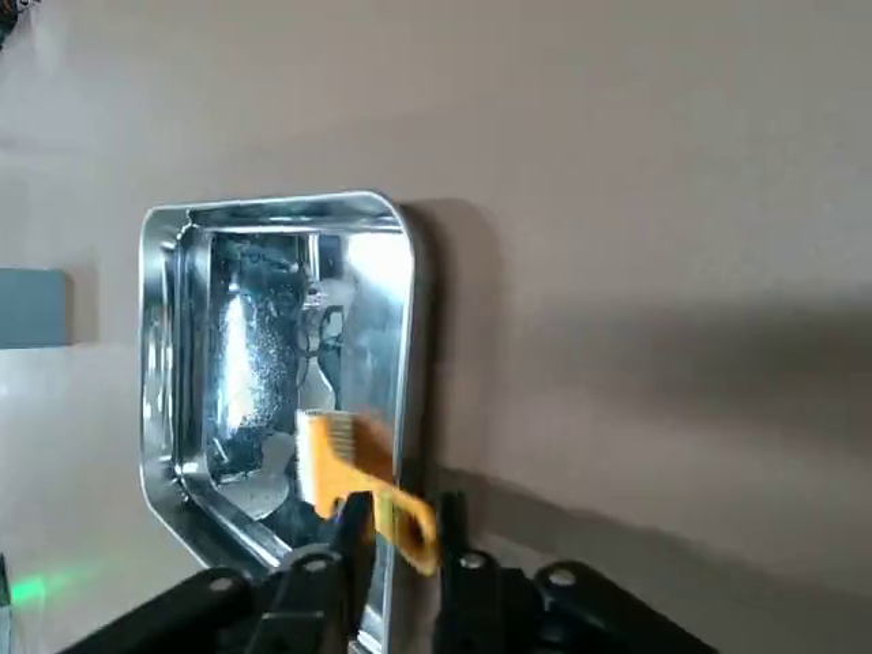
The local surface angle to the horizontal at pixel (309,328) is 0°.
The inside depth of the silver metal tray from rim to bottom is 2.2 cm.
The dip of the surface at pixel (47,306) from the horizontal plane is 87°.
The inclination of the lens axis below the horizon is 46°.
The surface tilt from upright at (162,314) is 28°.
